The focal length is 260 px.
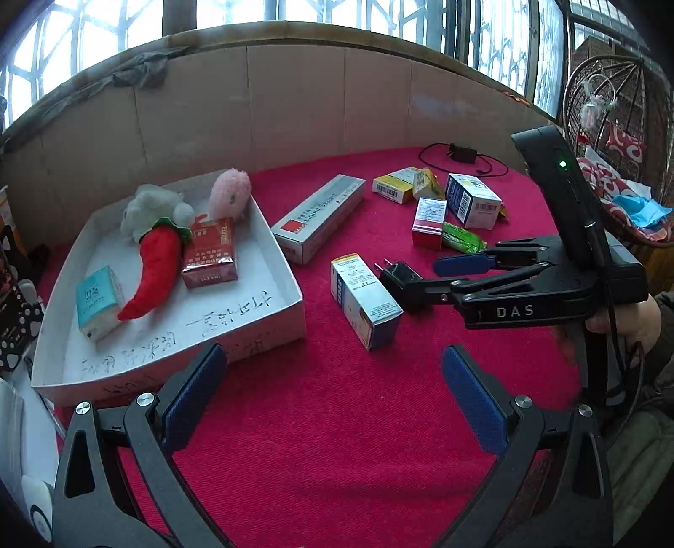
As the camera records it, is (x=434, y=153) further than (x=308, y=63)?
Yes

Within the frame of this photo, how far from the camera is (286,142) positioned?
451 millimetres

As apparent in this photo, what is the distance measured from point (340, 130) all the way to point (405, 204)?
260 millimetres

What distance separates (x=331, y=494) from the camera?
0.363 ft

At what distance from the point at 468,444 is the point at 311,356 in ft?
0.43

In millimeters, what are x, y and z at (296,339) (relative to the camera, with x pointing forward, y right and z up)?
(194, -29, -48)

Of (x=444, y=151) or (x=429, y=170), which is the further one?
(x=444, y=151)

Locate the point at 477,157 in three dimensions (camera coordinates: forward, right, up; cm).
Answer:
(61.4, 41.8, 34.4)

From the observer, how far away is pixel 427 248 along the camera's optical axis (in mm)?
282

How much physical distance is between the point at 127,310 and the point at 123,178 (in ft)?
1.01

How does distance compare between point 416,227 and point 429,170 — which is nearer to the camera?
point 416,227

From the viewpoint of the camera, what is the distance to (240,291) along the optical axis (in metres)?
0.22

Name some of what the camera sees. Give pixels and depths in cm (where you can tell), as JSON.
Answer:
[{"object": "red cloth", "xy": [337, 422], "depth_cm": 14.7}, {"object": "black charger", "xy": [398, 274], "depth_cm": 20.6}, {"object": "white tray", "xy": [270, 228]}]

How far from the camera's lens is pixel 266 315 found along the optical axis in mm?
157

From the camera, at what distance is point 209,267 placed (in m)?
0.22

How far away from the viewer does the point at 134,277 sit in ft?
0.75

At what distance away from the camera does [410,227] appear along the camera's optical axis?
12.48 inches

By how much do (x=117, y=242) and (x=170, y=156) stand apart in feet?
0.57
